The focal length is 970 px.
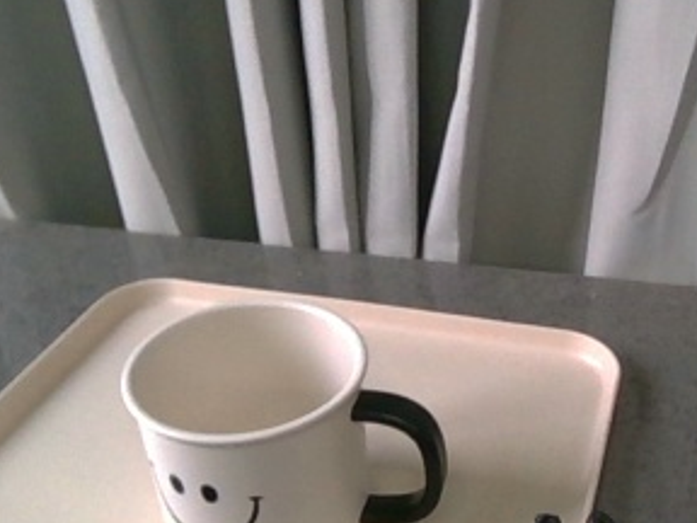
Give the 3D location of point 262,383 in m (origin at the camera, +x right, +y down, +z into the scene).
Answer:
(-0.037, 0.054, 0.431)

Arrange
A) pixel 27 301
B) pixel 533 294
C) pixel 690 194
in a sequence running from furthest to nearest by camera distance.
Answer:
pixel 27 301
pixel 533 294
pixel 690 194

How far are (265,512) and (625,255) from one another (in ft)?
0.992

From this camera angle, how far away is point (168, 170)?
26.00 inches

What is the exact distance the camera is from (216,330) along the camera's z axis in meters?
0.421

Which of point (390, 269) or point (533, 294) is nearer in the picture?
point (533, 294)

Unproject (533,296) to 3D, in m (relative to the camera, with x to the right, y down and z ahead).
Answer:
(0.113, 0.021, 0.579)

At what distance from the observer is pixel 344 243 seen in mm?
641

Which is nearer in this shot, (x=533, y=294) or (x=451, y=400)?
(x=451, y=400)

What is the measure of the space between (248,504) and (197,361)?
7.6cm

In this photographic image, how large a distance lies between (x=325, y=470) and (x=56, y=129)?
0.416 metres

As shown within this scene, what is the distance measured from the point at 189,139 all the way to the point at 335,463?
34.2 cm

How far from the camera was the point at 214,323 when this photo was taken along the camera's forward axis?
16.53 inches

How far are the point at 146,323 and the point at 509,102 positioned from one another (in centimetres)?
24.9

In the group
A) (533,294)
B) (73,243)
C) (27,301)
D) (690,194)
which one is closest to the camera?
(690,194)

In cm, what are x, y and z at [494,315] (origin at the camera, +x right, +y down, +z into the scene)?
(8.7, 3.2, 56.3)

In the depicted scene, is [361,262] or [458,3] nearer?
[458,3]

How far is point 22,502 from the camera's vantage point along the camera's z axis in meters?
0.459

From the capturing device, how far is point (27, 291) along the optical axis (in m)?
0.633

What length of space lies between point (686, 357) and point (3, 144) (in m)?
0.470

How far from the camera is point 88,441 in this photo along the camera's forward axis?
0.494m

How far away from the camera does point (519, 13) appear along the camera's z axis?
0.527m

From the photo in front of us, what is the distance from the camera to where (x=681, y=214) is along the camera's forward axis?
1.769 feet
